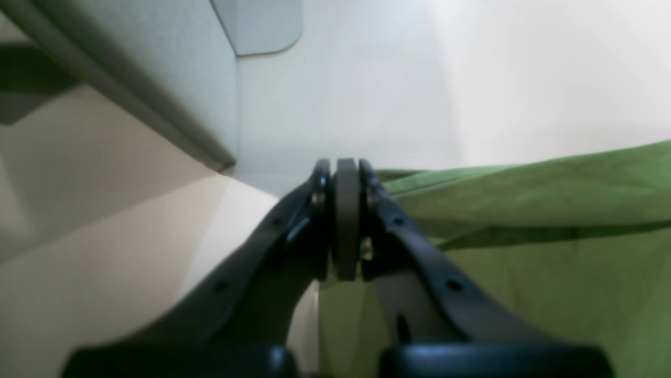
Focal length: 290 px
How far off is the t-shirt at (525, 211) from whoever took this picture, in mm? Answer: The t-shirt at (525, 211) is at a depth of 180 mm.
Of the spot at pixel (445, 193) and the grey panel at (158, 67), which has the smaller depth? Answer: Comparing the spot at pixel (445, 193) with the grey panel at (158, 67), the nearer to the camera is the grey panel at (158, 67).
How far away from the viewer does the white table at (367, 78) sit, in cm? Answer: From the lens, the white table at (367, 78) is about 23.4 cm away.
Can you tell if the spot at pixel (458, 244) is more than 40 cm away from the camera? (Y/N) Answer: N.
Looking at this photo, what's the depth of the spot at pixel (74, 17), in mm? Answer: The spot at pixel (74, 17) lies at roughly 85 mm from the camera.
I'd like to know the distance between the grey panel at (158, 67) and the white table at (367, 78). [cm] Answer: The white table at (367, 78) lies at a distance from the grey panel at (158, 67) of about 15.5 cm.
